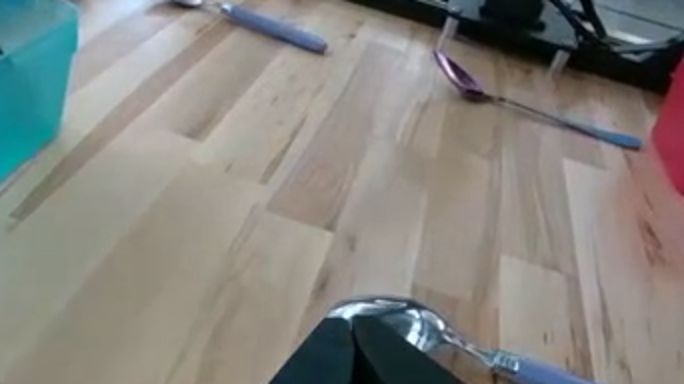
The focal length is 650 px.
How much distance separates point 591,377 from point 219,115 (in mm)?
255

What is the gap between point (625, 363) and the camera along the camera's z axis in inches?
11.98

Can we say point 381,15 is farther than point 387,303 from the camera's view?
Yes

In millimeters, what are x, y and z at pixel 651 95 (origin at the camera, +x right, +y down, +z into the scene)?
(285, -89, 628)

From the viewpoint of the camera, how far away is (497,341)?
0.970 feet

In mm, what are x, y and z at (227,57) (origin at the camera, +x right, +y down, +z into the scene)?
(-85, -99, 479)

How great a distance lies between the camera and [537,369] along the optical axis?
274 millimetres

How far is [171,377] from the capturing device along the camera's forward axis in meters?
0.234

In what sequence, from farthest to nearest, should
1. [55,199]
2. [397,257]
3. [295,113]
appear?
1. [295,113]
2. [397,257]
3. [55,199]

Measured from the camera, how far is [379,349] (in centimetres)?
9.0

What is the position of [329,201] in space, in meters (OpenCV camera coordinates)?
(-0.008, 0.005, 0.355)

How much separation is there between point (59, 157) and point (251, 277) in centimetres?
12.5

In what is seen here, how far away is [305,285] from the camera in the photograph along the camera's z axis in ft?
0.965

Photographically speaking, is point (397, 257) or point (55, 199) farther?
point (397, 257)

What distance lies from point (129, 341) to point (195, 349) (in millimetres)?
26

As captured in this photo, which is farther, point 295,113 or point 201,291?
point 295,113

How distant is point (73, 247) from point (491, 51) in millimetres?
459

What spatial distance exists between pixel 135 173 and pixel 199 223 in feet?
0.163

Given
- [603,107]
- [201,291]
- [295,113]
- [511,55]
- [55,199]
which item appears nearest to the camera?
[201,291]

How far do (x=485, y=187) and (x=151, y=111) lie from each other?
0.210 m

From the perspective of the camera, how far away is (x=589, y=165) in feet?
1.555

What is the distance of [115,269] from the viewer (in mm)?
272

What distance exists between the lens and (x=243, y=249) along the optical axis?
1.001ft
